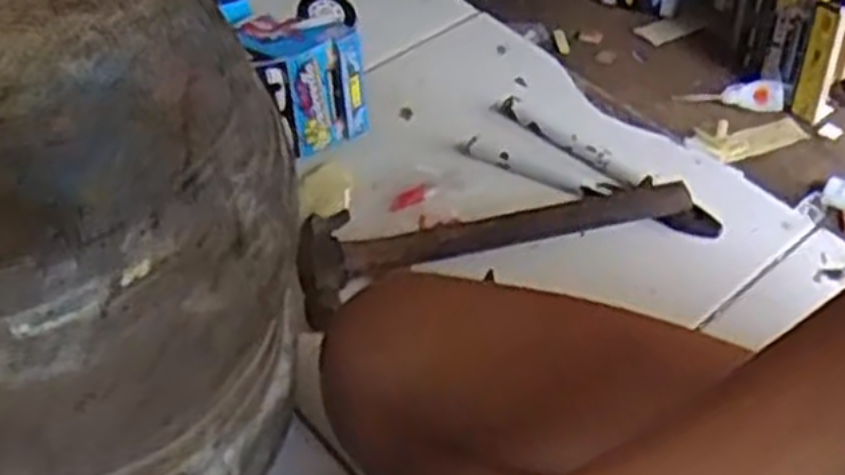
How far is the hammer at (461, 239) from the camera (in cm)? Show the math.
Opposite edges: (304, 306), (684, 184)
Actual size across the view ~ 30.7 cm
Size in the image = sqrt((684 - 304)**2 + (306 - 184)**2) = 399 px
Focal length ~ 1020 px
Distance = focal length * actual size / size in the image = 1020 * 30.7 / 399 = 78.5 cm
